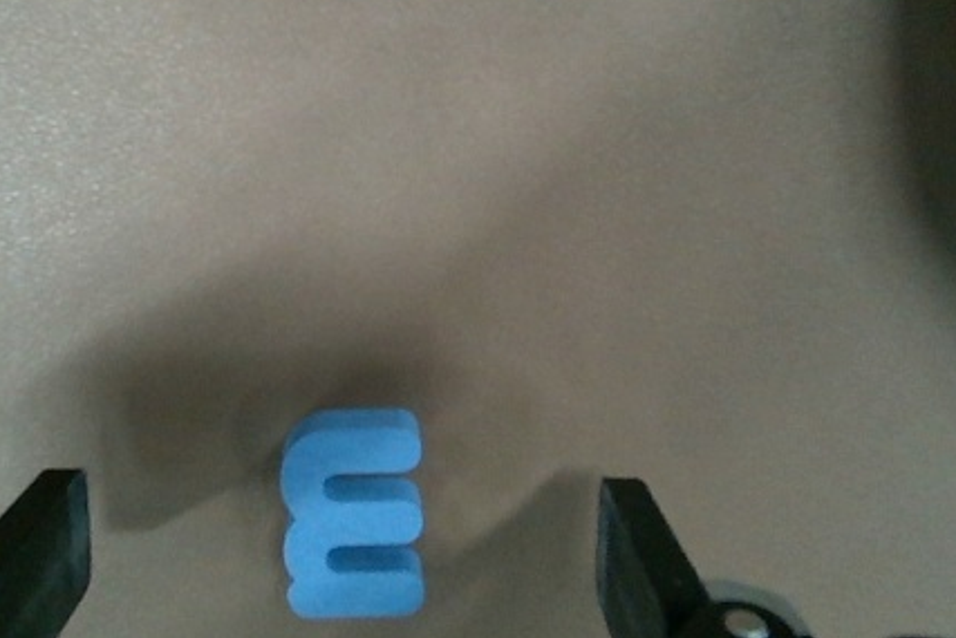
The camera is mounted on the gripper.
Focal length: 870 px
Give your best guess for how wide the blue letter at [352, 513] is. Use cm. 2.3
How long would the blue letter at [352, 513] be if I held it up to a ruler? Use cm. 3.8
